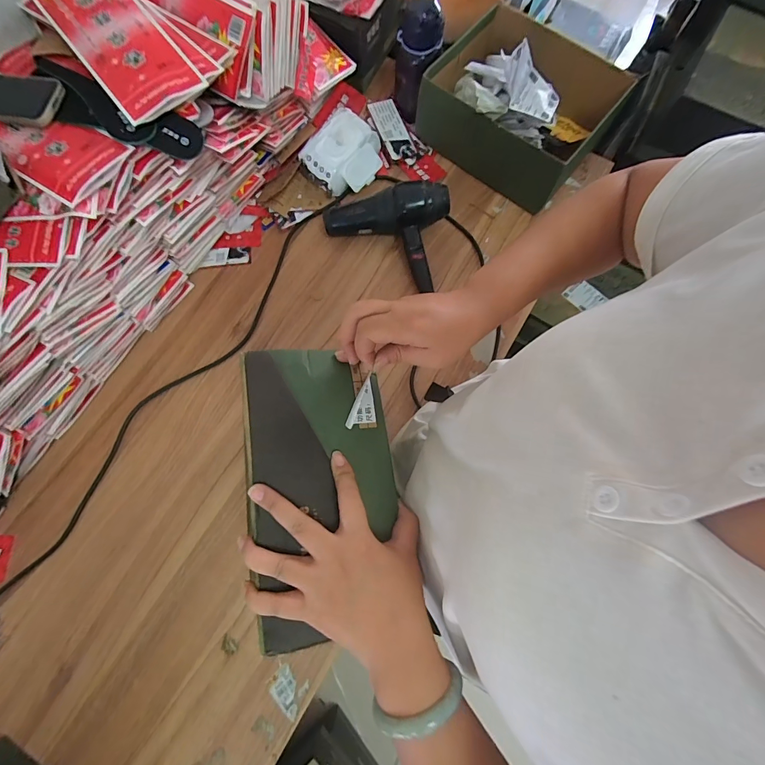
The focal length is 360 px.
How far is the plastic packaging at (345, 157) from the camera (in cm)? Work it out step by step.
Edges: (316, 180), (370, 126)
True span: about 15.2 cm
Apparent span = sqrt((370 - 316)^2 + (180 - 126)^2) = 76 px
Depth = focal length * true span / apparent span = 360 * 15.2 / 76 = 72.0 cm
